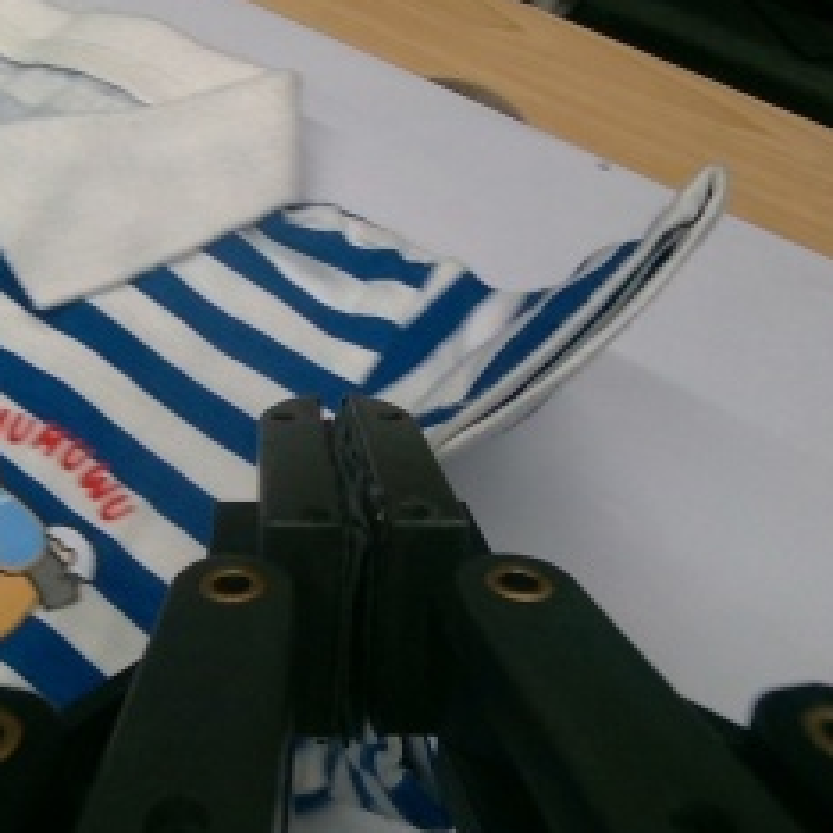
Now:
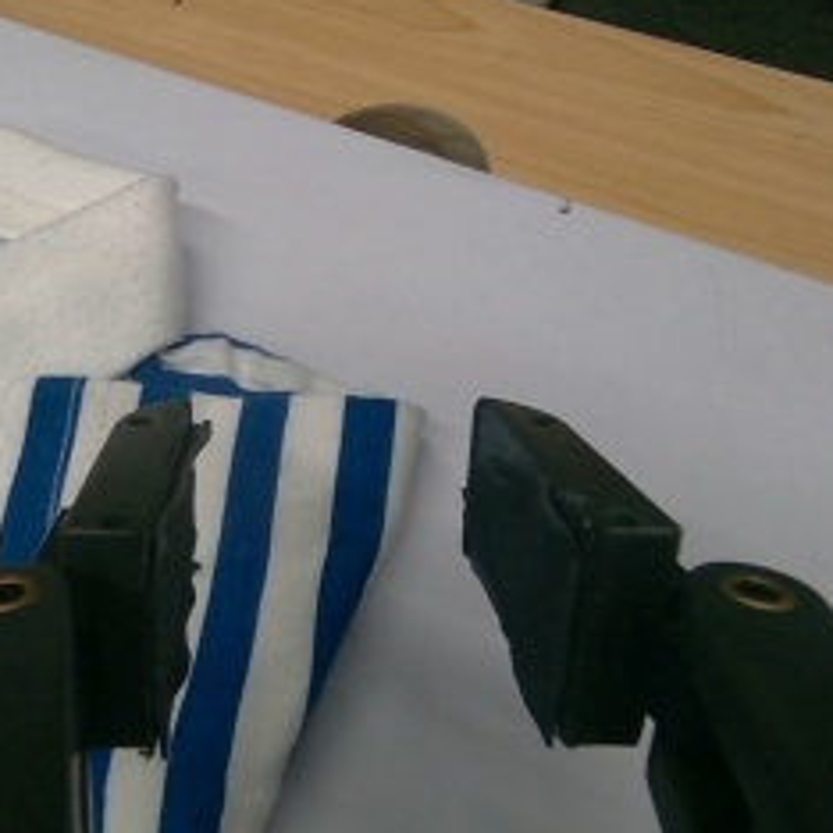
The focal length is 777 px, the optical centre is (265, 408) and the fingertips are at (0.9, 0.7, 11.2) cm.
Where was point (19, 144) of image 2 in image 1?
[164, 33]
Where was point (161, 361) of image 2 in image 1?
[285, 217]
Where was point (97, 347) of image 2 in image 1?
[236, 195]
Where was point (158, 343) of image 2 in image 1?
[284, 200]
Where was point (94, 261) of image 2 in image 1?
[237, 128]
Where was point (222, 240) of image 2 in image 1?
[322, 140]
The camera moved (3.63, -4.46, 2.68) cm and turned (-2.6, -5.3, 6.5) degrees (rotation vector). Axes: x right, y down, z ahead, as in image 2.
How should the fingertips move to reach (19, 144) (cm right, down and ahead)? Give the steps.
Same point in image 1: (164, 33)
Lens distortion: small
Without the rotation = (164, 33) rotated by (2.6, 5.3, -6.5) degrees = (191, 3)
Parallax in x = 191 - 19 = 172 px
Pixels from centre = 191 - 265 = -74 px
Depth = (focal length · move right - pixels from centre · move ahead) / parallax = (777 · 3.63 - (-74) · 2.68) / 172 = (2820.51 - (-198.32)) / 172 = 3018.83 / 172 = 17.6 cm
Right of the camera = (x - centre x) · depth / focal length = (19 - 265) · 17.6 / 777 = -5.6 cm
Down from the camera = (y - centre y) · depth / focal length = (144 - 408) · 17.6 / 777 = -6.0 cm
From the fingertips = (right, down, depth) - fingertips = (-5.6, -6.0, 17.6) - (0.9, 0.7, 11.2) = (-6.5, -6.7, 6.4) cm
Between the fingers? no
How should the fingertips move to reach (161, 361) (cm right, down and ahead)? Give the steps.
Same point in image 1: (285, 217)
Lens distortion: small
Without the rotation = (285, 217) rotated by (2.6, 5.3, -6.5) degrees = (334, 173)
Parallax in y = 173 - 361 = -188 px
Pixels from centre = 173 - 408 = -235 px
Depth = (focal length · move down - pixels from centre · move ahead) / parallax = (777 · (-4.46) - (-235) · 2.68) / (-188) = (-3465.42 - (-629.8)) / (-188) = -2835.62 / (-188) = 15.1 cm
Right of the camera = (x - centre x) · depth / focal length = (161 - 265) · 15.1 / 777 = -2.0 cm
Down from the camera = (y - centre y) · depth / focal length = (361 - 408) · 15.1 / 777 = -0.9 cm
From the fingertips = (right, down, depth) - fingertips = (-2.0, -0.9, 15.1) - (0.9, 0.7, 11.2) = (-2.9, -1.6, 3.9) cm
Between the fingers? no
